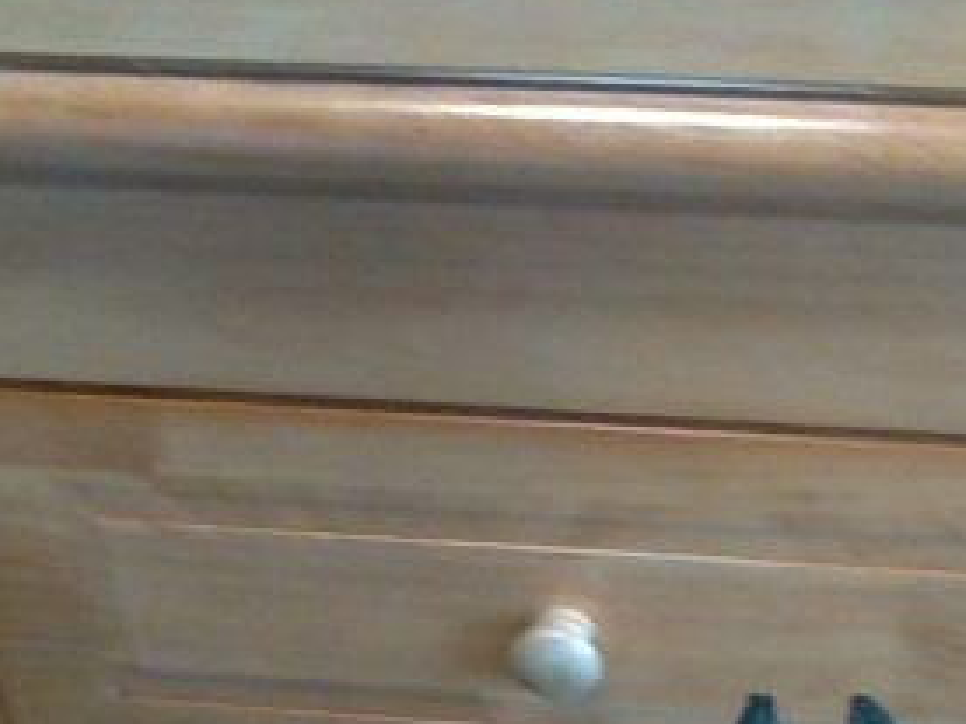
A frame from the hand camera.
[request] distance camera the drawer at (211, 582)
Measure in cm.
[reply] Approximately 40.2 cm.
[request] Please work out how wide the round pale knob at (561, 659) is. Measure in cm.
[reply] Approximately 2.6 cm.
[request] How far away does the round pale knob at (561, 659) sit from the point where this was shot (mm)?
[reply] Approximately 385 mm.
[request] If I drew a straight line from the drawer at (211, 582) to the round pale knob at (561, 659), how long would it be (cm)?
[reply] Approximately 10.5 cm.
